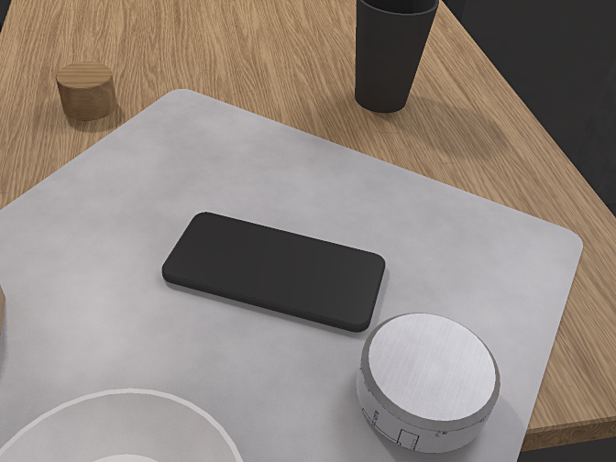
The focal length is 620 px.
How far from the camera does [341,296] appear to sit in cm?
44.8

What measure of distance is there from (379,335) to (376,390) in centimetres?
3.8

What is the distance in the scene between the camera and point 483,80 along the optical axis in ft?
2.327

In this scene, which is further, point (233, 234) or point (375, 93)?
point (375, 93)

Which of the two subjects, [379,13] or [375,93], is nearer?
[379,13]

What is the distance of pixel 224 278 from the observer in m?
0.453

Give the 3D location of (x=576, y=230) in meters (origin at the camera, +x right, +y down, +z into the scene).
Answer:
(0.229, 0.000, 0.532)

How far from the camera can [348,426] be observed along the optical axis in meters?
0.383

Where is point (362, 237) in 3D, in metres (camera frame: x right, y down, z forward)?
(0.044, 0.006, 0.505)

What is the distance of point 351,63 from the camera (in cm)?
71.7

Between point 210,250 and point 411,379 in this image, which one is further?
point 210,250

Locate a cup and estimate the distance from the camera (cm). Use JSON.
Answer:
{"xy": [390, 49], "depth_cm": 58.8}

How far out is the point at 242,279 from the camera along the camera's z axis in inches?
17.85

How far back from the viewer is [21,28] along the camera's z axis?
0.724 metres

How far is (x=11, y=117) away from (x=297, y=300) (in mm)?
353

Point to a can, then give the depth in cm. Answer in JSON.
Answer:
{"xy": [426, 382], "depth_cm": 36.8}

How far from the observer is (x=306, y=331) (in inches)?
17.06

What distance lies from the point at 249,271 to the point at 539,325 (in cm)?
21.4

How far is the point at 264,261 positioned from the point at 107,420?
0.528 feet
